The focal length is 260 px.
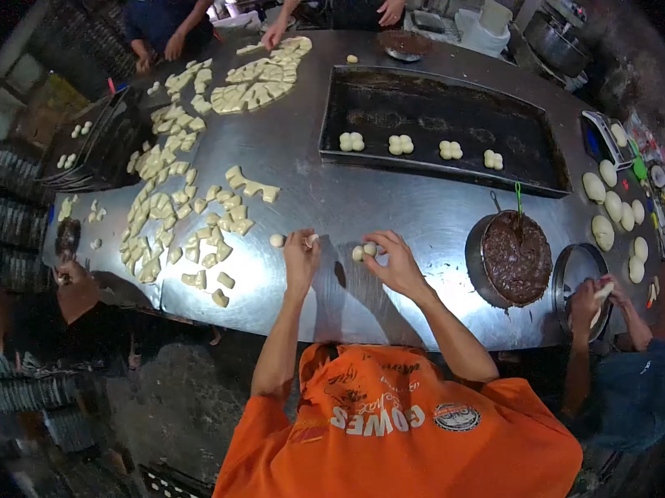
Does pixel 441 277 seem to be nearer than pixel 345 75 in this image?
Yes

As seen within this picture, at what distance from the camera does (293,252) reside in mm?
516

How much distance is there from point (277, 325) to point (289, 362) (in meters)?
0.073

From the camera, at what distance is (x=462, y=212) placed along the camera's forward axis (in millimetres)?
614

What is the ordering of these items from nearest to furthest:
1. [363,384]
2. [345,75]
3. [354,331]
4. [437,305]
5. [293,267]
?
[363,384], [437,305], [293,267], [354,331], [345,75]

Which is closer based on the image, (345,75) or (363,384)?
(363,384)

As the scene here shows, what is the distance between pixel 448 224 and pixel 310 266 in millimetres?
371

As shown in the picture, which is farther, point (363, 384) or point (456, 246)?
point (456, 246)

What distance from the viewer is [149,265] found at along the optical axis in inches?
24.29

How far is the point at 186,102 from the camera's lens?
2.488ft

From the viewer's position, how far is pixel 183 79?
79.8 centimetres

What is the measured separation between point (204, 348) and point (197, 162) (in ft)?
3.754

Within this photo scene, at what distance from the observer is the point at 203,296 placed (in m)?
0.596

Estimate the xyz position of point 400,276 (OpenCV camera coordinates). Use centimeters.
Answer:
(11.5, 4.6, 42.2)

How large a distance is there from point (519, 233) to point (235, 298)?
0.756m

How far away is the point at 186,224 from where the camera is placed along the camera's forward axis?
646mm

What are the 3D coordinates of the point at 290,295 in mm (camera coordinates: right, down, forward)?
(-79, 88, 478)

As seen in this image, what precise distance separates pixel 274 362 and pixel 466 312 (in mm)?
462

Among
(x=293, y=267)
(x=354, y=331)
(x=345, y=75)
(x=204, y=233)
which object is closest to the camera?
(x=293, y=267)

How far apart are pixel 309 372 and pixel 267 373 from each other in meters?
0.118

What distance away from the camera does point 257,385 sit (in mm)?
377

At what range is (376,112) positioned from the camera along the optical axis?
68.3 centimetres

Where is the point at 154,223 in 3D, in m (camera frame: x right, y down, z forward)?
(-0.551, -0.081, 0.648)
